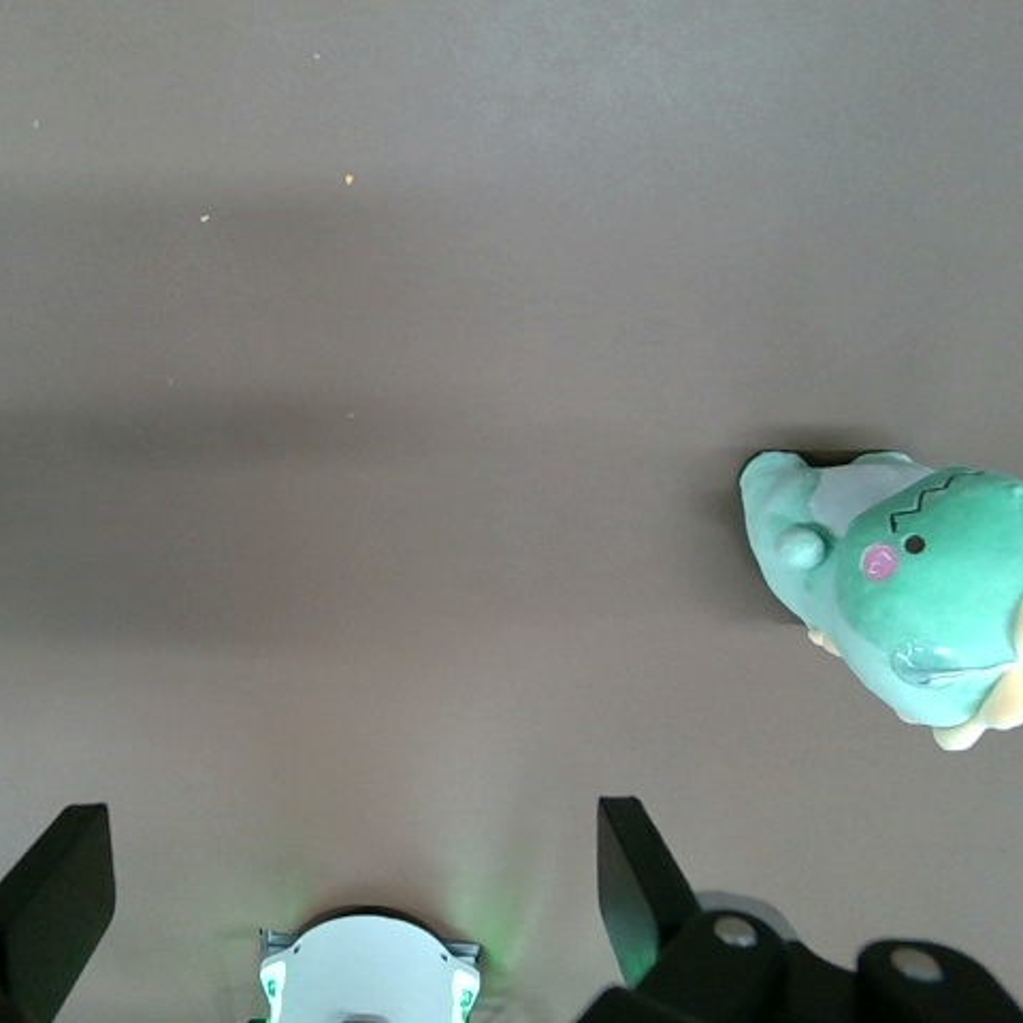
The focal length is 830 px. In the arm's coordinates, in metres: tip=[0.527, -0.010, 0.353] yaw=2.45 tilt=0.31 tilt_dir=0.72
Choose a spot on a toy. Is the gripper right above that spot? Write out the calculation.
Toy: pixel (915, 587)
Going straight down, the gripper lands at: (415, 367)
Gap right in the picture ≈ 0.227 m
Gap up in the picture ≈ -0.058 m
Picture right, in the arm's axes = (cos(yaw), sin(yaw)) = (cos(2.45), sin(2.45)) = (-0.770, 0.638)
Picture up, in the arm's axes = (-sin(yaw), cos(yaw)) = (-0.638, -0.770)
Move = gap right × picture right + gap up × picture up = 0.227 × (-0.770, 0.638) + (-0.058) × (-0.638, -0.770) = (-0.138, 0.189) m
New position = tip + move = (0.527, -0.010) + (-0.138, 0.189) = (0.389, 0.179) m
Distance to move = √((-0.138)² + 0.189²) = 0.234 m
Lined up (within 0.02 m)? 0.234 ≥ 0.02, so no
